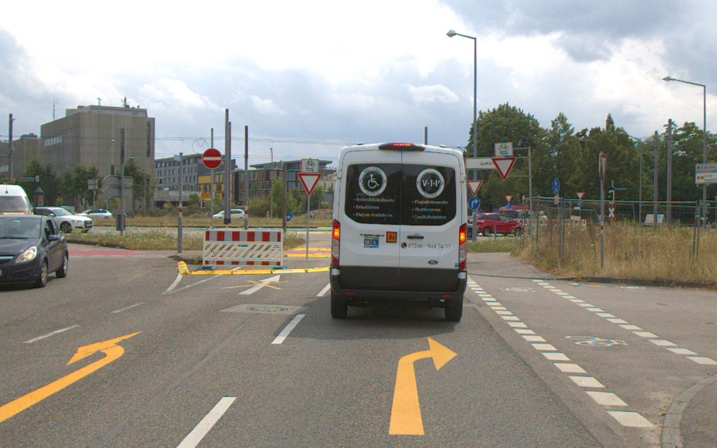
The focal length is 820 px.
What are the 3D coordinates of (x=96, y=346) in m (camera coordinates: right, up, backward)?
(-3.07, -1.37, -9.76)

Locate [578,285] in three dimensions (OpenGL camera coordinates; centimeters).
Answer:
(527, -140, -1940)

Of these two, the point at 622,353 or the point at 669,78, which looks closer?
the point at 622,353

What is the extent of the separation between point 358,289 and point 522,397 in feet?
14.6

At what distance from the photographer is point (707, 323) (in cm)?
1273

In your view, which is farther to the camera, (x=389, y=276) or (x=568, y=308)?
(x=568, y=308)

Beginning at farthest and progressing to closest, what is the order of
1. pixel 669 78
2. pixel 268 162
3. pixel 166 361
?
1. pixel 669 78
2. pixel 268 162
3. pixel 166 361

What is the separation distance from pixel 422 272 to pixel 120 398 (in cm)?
510

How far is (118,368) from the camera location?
839cm

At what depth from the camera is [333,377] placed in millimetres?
7929

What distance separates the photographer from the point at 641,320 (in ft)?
42.1

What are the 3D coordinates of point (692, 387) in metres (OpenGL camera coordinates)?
(3.13, -1.46, -7.56)

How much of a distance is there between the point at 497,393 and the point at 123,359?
411 centimetres

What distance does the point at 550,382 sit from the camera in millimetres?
7673

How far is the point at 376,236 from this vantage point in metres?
11.2

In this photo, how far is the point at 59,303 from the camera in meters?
14.5

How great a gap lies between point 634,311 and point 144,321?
822 centimetres

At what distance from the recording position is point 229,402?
22.7 feet

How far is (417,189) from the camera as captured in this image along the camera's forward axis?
11165 mm

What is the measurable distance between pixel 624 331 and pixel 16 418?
838cm

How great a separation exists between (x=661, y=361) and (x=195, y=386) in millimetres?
5117

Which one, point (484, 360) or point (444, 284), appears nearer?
point (484, 360)

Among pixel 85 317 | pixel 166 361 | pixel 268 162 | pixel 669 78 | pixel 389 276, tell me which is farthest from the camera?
pixel 669 78
